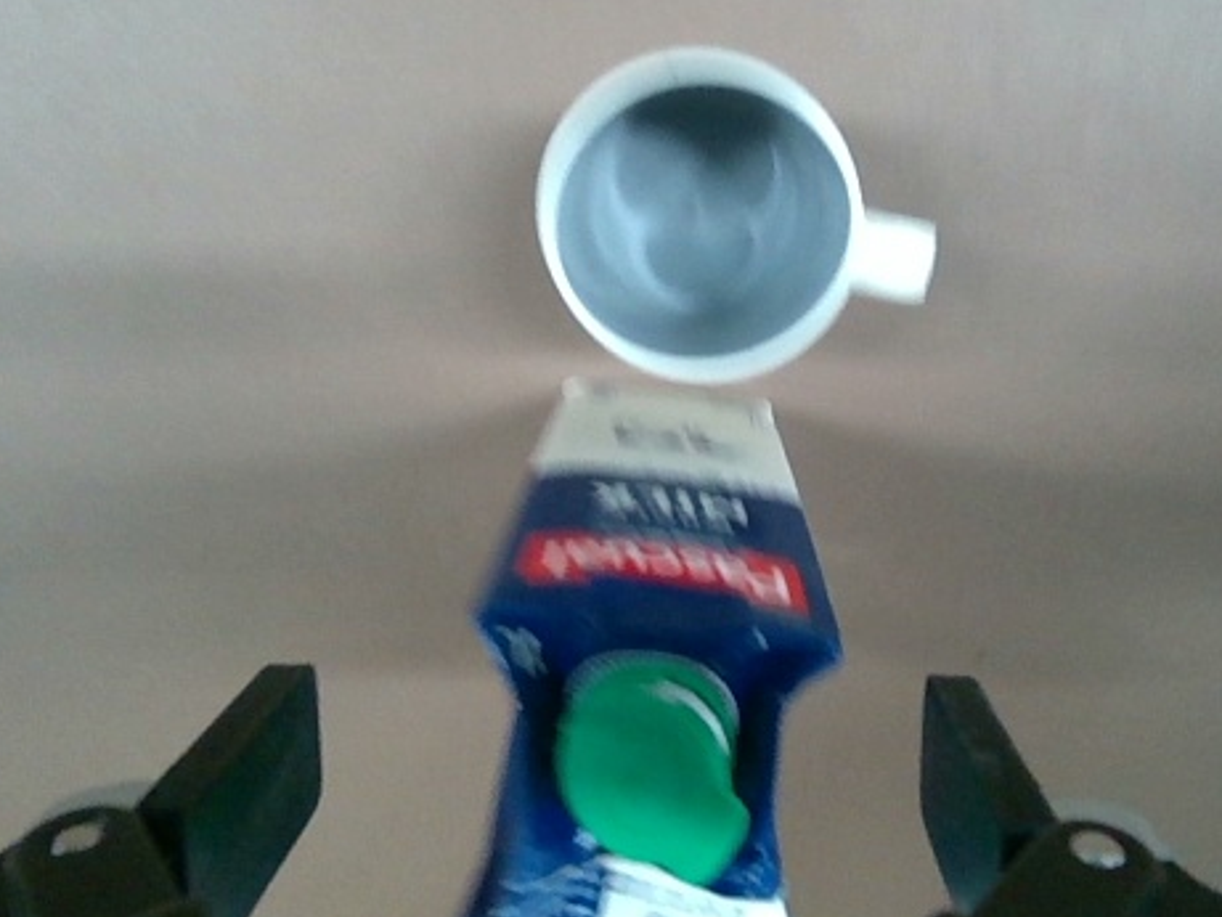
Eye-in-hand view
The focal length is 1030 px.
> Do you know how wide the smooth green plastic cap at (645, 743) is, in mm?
Just about 31 millimetres.
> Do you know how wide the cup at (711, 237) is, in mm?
Just about 83 millimetres.
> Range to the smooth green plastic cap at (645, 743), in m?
Approximately 0.180 metres.
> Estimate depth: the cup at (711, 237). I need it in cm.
That's 36.0 centimetres.
